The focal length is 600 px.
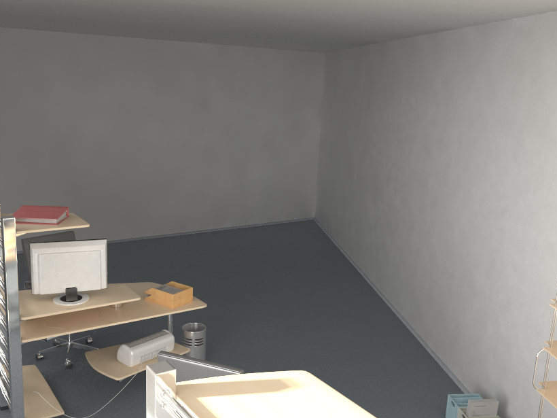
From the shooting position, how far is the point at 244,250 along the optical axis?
29.3ft

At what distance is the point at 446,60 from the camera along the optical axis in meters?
5.57

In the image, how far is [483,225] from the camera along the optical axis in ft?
15.8

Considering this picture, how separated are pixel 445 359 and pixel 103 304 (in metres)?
3.11

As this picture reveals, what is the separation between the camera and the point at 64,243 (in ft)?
13.8

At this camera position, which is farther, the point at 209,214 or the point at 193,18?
the point at 209,214

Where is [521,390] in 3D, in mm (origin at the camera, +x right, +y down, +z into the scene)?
(1701, 1271, 4249)

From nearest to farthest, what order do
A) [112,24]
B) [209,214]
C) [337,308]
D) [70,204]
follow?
1. [112,24]
2. [337,308]
3. [70,204]
4. [209,214]

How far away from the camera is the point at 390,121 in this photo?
708 centimetres

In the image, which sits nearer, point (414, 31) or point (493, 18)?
point (493, 18)

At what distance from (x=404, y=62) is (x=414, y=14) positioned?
228 centimetres

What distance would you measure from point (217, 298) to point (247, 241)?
2550 millimetres

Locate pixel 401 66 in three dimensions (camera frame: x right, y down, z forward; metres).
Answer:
(1.37, -1.59, 6.77)

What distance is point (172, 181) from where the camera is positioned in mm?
9393

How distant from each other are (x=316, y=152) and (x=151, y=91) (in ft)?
11.0

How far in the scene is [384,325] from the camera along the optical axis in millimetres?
6376

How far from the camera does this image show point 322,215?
10541 mm

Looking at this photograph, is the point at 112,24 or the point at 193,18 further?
the point at 112,24

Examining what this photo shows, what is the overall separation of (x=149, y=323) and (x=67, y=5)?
3.13 metres

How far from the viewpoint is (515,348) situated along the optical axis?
14.2 feet

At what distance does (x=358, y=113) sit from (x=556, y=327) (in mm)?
5044

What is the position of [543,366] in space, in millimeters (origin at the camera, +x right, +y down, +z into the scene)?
(1743, 1034, 4000)

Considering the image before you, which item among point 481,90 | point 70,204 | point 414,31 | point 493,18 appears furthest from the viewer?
point 70,204
